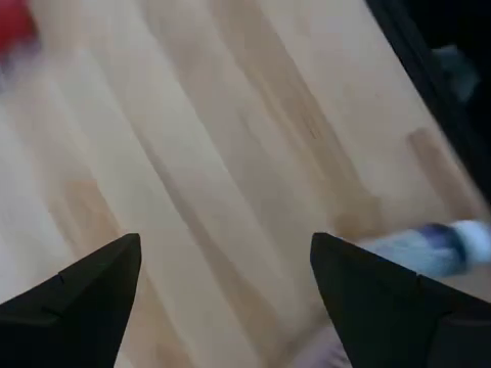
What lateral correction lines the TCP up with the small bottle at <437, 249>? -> right: 13.2 cm
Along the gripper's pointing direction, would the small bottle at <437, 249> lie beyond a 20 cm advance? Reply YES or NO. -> NO
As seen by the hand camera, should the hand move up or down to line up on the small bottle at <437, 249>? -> down
